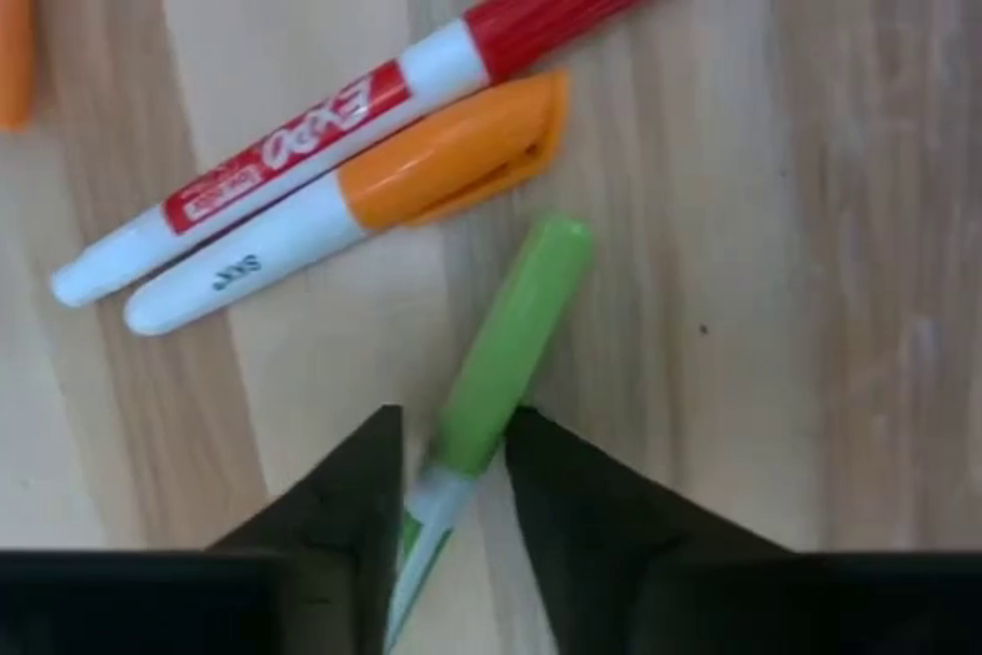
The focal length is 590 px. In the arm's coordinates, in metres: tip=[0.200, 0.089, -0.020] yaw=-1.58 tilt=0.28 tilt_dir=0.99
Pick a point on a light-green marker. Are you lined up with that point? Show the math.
Light-green marker: at (499, 364)
Spot straight below the gripper: (461, 435)
Offset right in the image ≈ 0.008 m
Offset up in the image ≈ 0.017 m
Image right, in the arm's axes = (cos(yaw), sin(yaw)) = (cos(-1.58), sin(-1.58)) = (-0.009, -1.000)
Image up, in the arm's axes = (-sin(yaw), cos(yaw)) = (1.000, -0.009)
Move = offset right · image right + offset up · image up = 0.008 · (-0.009, -1.000) + 0.017 · (1.000, -0.009) = (0.017, -0.008) m
Target = tip + move = (0.200, 0.089) + (0.017, -0.008) = (0.217, 0.081) m
Distance to move = √(0.017² + (-0.008)²) = 0.019 m
Lined up (within 0.02 m)? 0.019 < 0.02, so yes
